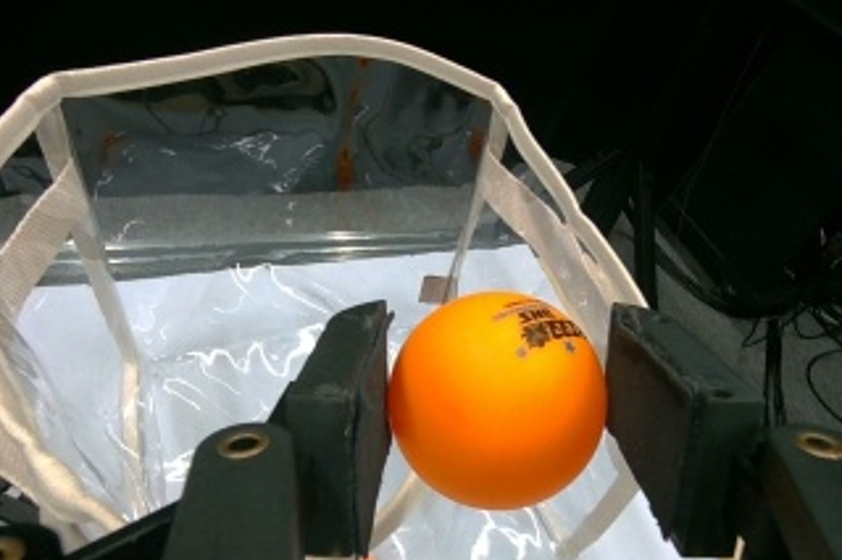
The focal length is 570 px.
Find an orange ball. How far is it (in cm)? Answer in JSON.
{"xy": [495, 390], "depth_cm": 7.7}
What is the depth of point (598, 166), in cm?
143.5
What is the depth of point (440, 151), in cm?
36.6
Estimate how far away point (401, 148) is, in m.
0.36
